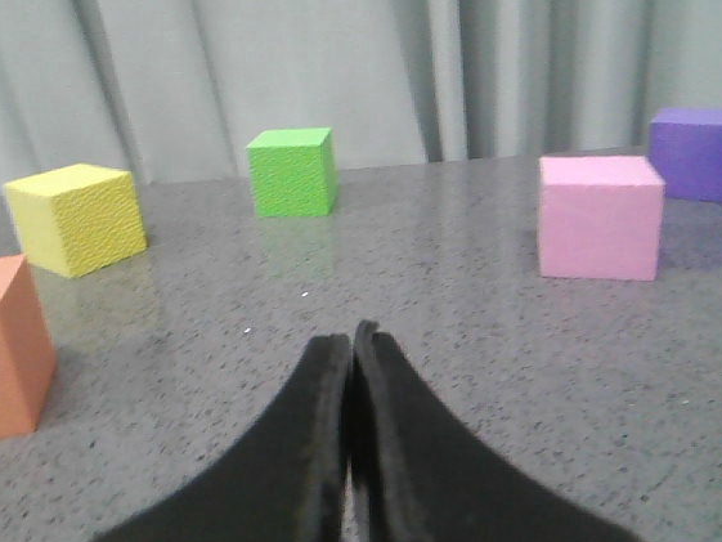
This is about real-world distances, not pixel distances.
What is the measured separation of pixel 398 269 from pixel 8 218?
372mm

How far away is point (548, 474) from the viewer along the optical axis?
9.33 inches

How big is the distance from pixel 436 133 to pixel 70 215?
0.38 meters

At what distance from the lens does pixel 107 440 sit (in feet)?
0.88

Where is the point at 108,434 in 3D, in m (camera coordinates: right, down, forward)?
(-0.107, 0.069, 0.272)

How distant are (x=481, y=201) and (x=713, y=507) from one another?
1.079ft

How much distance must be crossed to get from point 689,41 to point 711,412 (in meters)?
0.50

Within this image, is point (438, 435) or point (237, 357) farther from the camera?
point (237, 357)

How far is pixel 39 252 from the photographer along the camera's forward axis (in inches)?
17.15

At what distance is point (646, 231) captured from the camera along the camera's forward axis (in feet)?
1.18

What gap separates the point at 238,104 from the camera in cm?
61.4

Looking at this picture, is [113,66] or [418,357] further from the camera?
[113,66]

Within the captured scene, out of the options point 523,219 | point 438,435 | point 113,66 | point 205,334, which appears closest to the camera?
point 438,435

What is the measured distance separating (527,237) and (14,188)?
35.0cm

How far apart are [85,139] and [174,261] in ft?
0.78

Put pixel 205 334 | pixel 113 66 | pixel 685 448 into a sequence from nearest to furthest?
1. pixel 685 448
2. pixel 205 334
3. pixel 113 66

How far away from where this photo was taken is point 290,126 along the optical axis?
62.2 centimetres

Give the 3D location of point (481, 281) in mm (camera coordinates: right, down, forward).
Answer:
(73, 6, 385)

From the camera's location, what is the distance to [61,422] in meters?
0.28

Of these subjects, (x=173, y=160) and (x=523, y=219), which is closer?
(x=523, y=219)

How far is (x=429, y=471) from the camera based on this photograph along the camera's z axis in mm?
73

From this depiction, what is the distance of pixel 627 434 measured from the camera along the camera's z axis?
0.835ft

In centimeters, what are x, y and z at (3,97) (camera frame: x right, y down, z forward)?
(-34.1, -16.6, 59.2)
